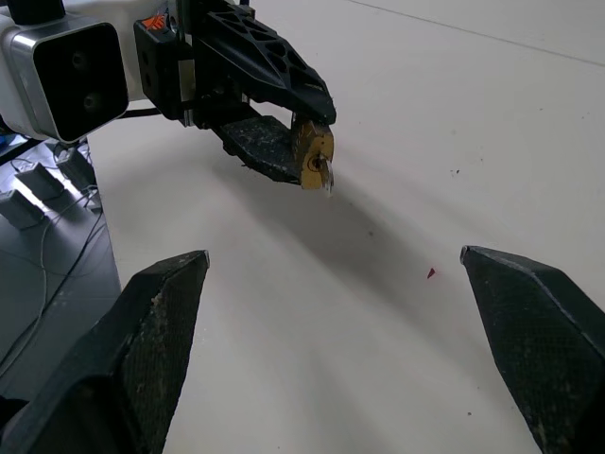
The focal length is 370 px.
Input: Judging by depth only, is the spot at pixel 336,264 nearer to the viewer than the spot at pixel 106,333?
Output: No.
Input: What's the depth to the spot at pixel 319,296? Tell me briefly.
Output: Depth: 20.3 cm.
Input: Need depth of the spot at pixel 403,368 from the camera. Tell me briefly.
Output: 16.7 cm, roughly.
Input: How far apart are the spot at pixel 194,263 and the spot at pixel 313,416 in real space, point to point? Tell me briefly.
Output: About 10.9 cm.
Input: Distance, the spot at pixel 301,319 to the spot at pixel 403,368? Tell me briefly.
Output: Around 5.7 cm.
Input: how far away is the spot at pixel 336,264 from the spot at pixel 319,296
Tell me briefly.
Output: approx 2.2 cm
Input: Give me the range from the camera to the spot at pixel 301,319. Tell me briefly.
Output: Roughly 19.8 cm from the viewpoint.
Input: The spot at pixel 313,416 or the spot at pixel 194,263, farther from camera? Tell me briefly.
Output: The spot at pixel 313,416, by depth.
